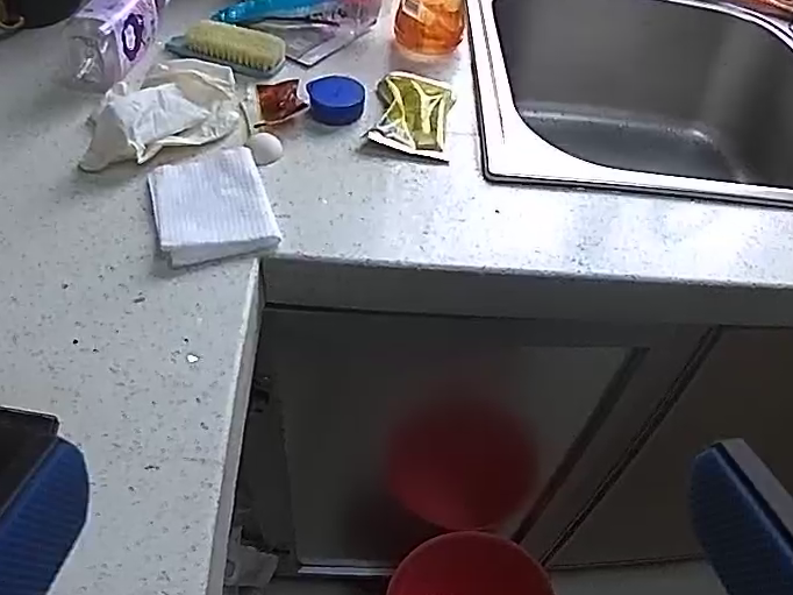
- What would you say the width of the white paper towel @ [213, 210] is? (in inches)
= 3.0
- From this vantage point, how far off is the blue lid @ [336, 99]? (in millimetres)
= 533
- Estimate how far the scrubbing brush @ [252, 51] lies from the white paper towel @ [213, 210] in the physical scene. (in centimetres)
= 17.4
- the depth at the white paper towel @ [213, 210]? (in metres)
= 0.457
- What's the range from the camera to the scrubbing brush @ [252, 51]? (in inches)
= 22.4
